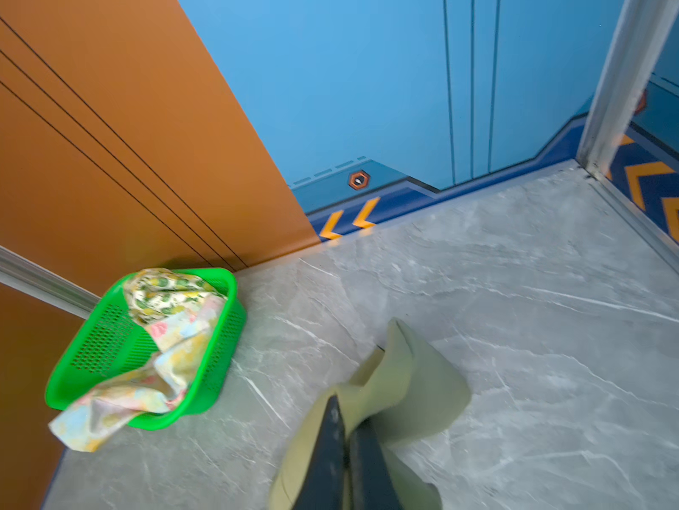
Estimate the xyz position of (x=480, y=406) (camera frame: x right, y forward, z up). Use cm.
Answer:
(19.4, 39.3, -19.5)

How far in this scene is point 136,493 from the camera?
0.500m

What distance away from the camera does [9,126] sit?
43.8 cm

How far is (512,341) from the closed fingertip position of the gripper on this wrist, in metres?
0.420

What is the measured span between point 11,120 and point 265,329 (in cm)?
49.5

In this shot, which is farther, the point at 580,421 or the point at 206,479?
the point at 206,479

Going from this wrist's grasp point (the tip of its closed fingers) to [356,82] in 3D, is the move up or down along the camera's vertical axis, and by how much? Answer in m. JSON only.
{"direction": "up", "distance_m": 0.299}

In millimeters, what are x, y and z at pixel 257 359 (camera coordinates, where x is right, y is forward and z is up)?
(-155, 556, -186)

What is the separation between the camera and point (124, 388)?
463 millimetres

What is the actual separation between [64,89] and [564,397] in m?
0.786

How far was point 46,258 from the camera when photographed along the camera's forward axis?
648mm

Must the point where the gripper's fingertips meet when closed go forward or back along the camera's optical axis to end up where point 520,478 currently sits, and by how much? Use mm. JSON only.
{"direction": "forward", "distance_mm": 246}

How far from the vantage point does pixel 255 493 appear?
435 millimetres

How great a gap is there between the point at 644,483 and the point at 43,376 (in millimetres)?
1032

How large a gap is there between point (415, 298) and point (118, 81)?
55.1 centimetres

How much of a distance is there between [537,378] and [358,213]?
1.371ft

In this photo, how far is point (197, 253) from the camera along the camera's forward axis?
0.683 meters

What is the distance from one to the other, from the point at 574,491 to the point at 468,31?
1.841ft

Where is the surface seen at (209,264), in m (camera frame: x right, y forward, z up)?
(-0.318, 0.715, -0.021)

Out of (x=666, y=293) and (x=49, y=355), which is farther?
(x=49, y=355)

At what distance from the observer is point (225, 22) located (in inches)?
14.53

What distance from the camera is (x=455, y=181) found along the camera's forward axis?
59.7 cm

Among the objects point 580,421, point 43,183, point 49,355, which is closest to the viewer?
point 580,421

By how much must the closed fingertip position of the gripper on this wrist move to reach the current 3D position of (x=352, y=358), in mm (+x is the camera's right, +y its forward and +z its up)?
(22, 397, -116)

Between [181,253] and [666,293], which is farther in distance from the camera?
[181,253]

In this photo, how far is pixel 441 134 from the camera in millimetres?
515

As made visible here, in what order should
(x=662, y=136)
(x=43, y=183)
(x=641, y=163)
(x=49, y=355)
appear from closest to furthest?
(x=662, y=136) → (x=641, y=163) → (x=43, y=183) → (x=49, y=355)
